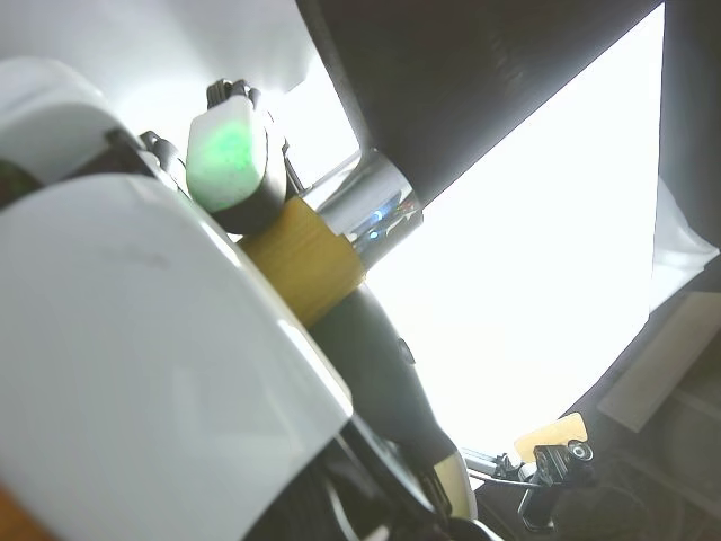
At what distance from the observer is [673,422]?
5.361ft

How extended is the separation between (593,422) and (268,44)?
1.917 metres

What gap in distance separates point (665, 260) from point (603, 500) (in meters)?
1.533

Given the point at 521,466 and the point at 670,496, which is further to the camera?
the point at 670,496

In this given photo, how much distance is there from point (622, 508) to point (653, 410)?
46.9cm

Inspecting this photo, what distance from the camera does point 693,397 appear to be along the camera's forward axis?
1.636 meters

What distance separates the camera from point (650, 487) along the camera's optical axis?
1.620m

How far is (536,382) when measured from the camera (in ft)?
1.912

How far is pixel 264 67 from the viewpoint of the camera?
0.755 feet

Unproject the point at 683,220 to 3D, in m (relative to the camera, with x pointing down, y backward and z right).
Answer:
(-0.130, -0.574, 0.488)

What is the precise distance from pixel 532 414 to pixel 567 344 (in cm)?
13.3

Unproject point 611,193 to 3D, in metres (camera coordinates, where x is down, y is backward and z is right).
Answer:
(-0.139, -0.465, 0.300)

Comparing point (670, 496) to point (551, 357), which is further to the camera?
point (670, 496)

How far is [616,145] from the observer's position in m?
0.430

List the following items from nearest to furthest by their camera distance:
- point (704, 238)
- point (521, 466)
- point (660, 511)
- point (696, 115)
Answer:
1. point (521, 466)
2. point (696, 115)
3. point (704, 238)
4. point (660, 511)

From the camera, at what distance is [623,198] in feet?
1.580

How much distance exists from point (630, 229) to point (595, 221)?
0.090 metres

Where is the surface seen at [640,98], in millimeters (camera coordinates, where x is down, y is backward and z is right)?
(-230, -408, 300)

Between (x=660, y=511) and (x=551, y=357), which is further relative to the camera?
(x=660, y=511)

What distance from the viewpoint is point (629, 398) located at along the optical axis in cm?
162.5

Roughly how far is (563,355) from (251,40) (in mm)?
576

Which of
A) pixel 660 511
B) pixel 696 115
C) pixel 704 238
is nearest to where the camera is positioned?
pixel 696 115

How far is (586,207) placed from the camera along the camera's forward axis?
45.4 centimetres
